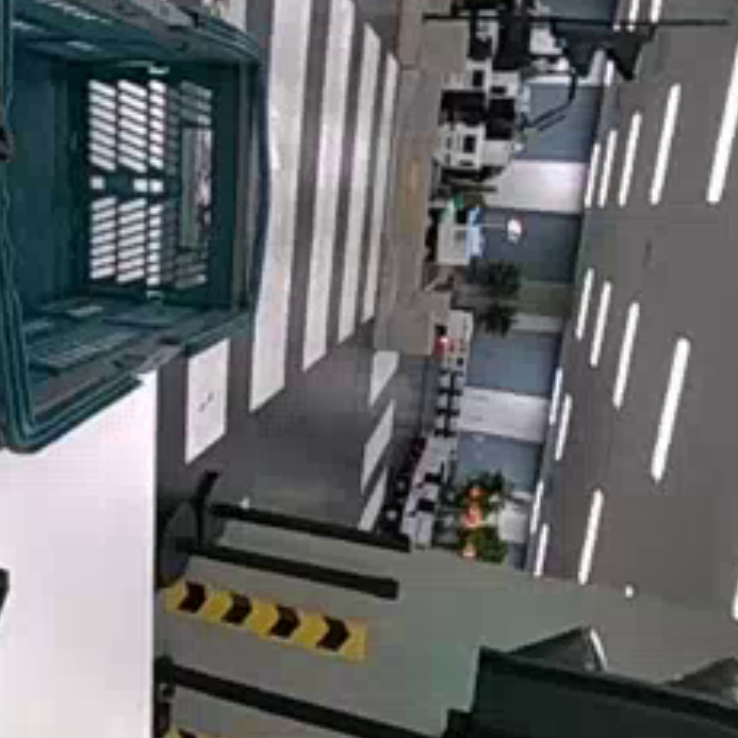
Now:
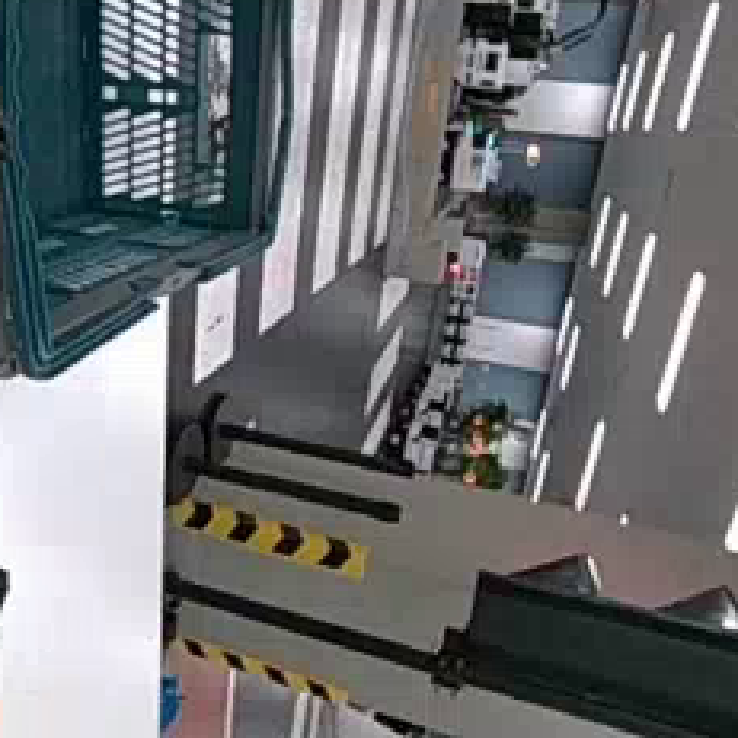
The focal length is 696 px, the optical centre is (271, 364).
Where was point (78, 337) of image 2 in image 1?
[62, 411]
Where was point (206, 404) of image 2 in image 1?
[198, 482]
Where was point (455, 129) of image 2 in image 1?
[437, 206]
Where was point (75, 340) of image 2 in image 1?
[59, 414]
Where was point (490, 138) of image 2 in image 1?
[472, 215]
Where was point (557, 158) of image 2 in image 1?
[538, 233]
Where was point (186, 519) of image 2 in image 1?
[179, 602]
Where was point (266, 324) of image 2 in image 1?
[258, 401]
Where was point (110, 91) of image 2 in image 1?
[97, 181]
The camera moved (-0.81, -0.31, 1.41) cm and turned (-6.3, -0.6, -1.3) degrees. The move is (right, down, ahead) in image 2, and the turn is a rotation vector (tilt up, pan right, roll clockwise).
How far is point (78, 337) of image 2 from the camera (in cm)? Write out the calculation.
In image 1: (62, 411)
Lens distortion: small
Without the rotation = (62, 411) rotated by (6.3, 0.6, 1.3) degrees = (70, 330)
Disparity in x = 70 − 78 = -8 px, too small to triangulate
Depth ≈ 29.1 cm
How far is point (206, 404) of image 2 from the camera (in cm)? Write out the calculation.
In image 1: (198, 482)
Lens distortion: small
Without the rotation = (198, 482) rotated by (6.3, 0.6, 1.3) degrees = (204, 403)
Disparity in x = 204 − 206 = -2 px, too small to triangulate
Depth ≈ 299.1 cm
